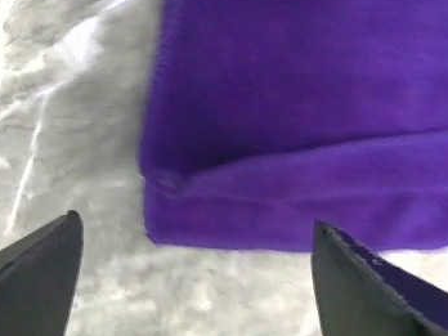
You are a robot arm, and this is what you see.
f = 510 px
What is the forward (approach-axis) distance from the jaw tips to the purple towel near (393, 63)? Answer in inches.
Approx. 3.9 in
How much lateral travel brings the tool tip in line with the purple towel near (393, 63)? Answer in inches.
3.3 in to the right
